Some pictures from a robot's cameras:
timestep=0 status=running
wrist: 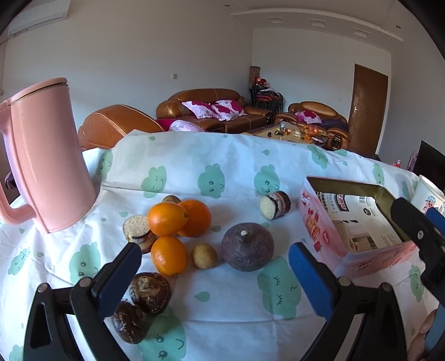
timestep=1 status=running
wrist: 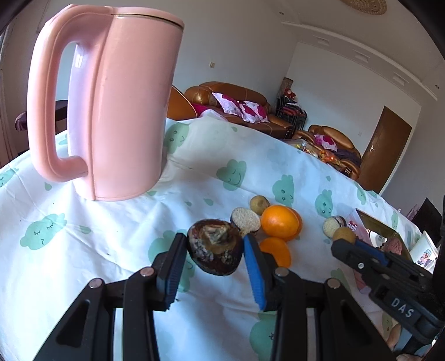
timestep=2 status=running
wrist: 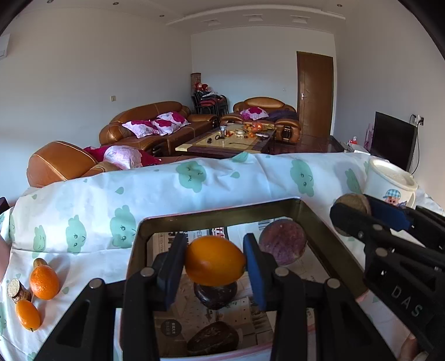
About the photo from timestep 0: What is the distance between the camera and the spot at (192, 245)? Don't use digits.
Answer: Eighteen centimetres
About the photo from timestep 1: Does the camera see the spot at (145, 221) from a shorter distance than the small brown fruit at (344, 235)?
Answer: Nope
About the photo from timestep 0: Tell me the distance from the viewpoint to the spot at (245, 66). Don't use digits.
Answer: Three hundred seventy-one centimetres
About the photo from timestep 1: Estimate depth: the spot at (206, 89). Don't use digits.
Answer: Two hundred twenty-nine centimetres
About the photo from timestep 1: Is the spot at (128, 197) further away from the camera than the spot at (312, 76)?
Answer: Nope
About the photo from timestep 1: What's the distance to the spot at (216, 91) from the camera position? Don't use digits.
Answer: Two hundred thirty-nine centimetres
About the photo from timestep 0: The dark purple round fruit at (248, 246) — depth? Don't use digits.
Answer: Fourteen centimetres
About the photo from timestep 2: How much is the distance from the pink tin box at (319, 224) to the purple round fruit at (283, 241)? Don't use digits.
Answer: Six centimetres
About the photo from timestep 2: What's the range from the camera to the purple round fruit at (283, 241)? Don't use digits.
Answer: Fifteen centimetres
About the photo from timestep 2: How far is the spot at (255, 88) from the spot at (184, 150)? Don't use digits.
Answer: Three hundred eleven centimetres
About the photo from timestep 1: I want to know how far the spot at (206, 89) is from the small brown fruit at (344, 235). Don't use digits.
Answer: Two hundred fifty-seven centimetres
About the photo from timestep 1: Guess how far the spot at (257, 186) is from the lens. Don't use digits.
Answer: Twenty-nine centimetres
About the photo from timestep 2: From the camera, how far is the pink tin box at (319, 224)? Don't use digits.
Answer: Seventeen centimetres
